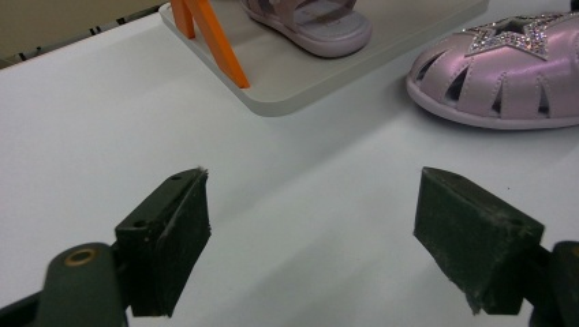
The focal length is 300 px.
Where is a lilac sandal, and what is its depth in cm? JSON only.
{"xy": [493, 79], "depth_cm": 15.0}
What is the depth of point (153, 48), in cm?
29.5
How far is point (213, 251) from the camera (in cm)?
14.2
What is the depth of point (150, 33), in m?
0.32
